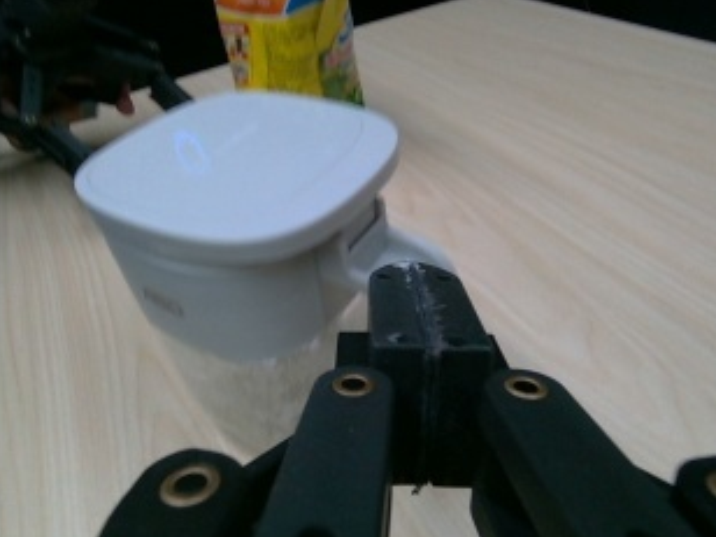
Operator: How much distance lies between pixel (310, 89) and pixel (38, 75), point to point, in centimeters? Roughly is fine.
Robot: 17 cm
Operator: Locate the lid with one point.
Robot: (242, 170)
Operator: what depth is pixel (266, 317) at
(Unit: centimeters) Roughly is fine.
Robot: 14 cm
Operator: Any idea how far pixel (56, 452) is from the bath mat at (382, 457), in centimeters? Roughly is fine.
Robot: I can't find the bath mat in this picture.
